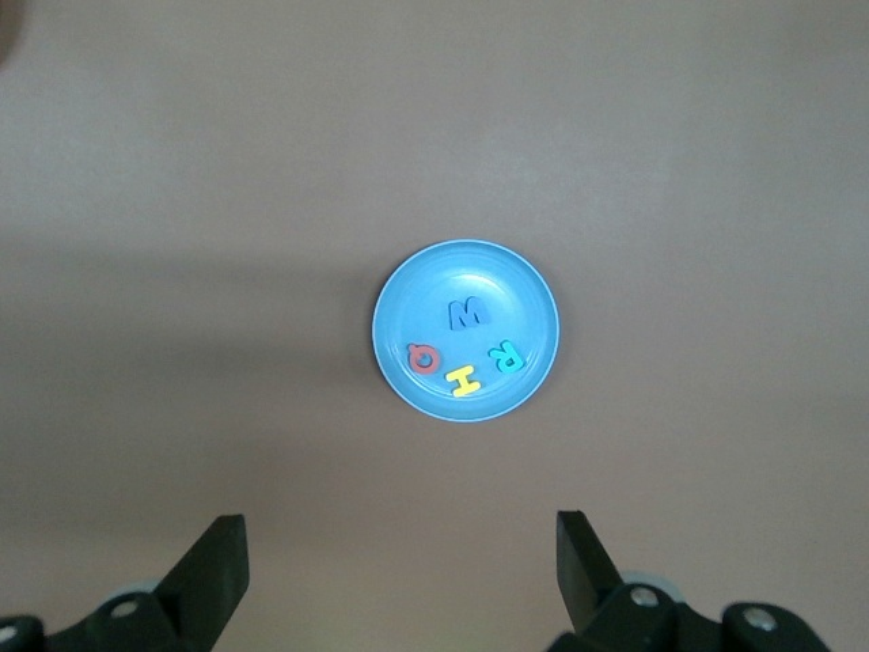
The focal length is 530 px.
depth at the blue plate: 22.4 inches
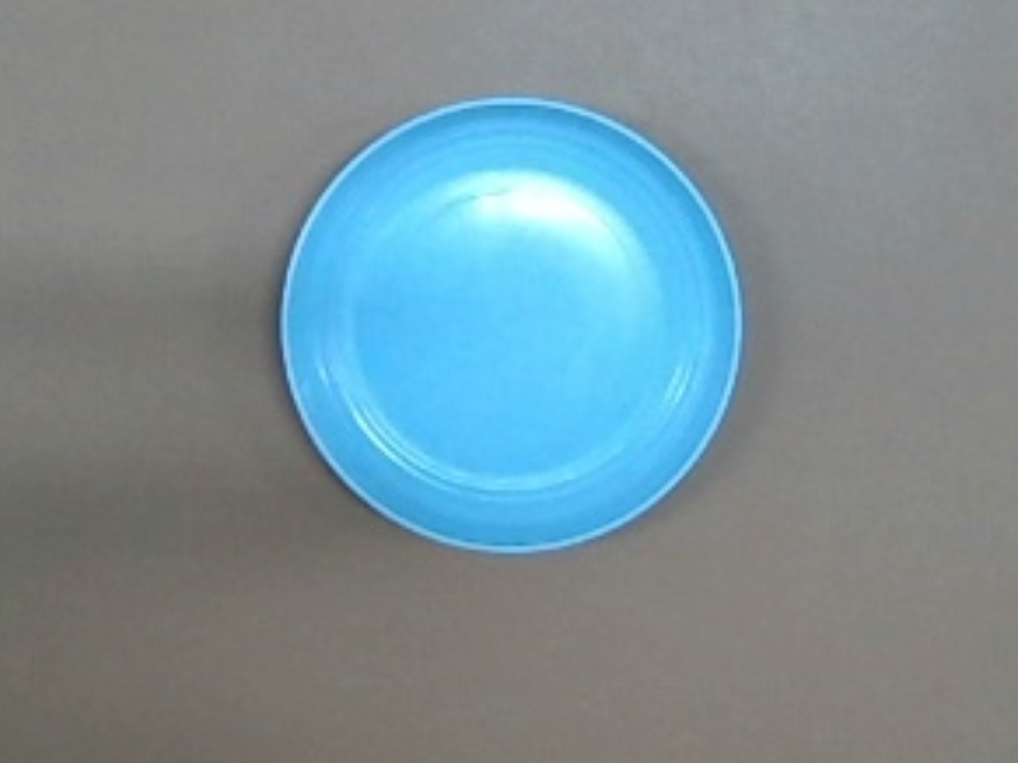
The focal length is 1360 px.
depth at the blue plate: 23.5 inches
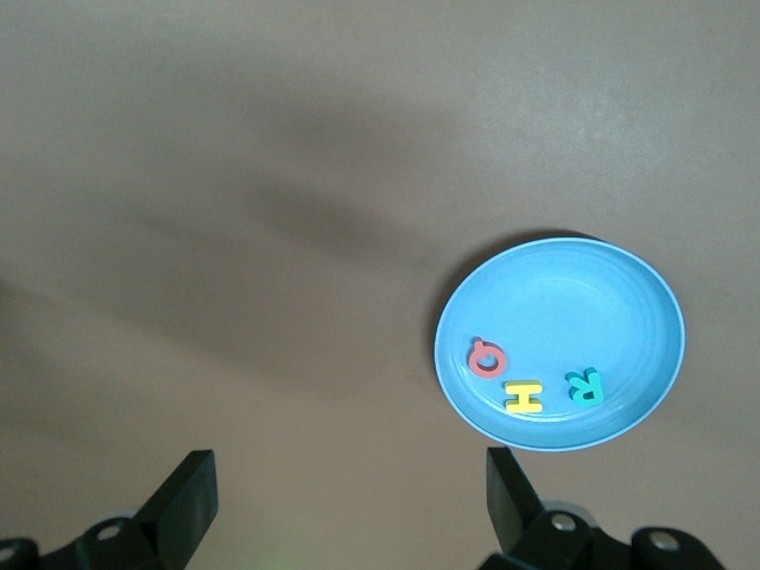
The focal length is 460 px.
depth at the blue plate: 15.1 inches
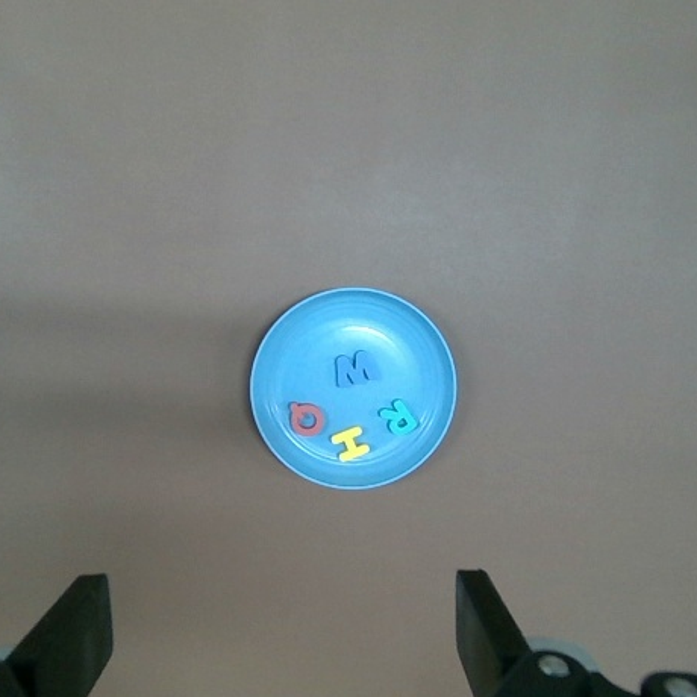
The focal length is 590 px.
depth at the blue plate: 22.6 inches
